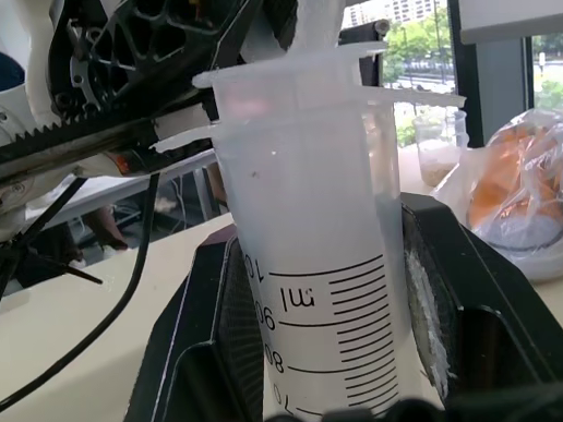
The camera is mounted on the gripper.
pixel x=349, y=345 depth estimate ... 82 millimeters
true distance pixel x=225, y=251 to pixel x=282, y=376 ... 28 millimeters
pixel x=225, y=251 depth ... 82 millimeters
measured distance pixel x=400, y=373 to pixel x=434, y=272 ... 30 millimeters
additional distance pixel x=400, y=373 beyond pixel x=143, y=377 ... 26 millimeters
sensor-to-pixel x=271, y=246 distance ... 78 millimeters
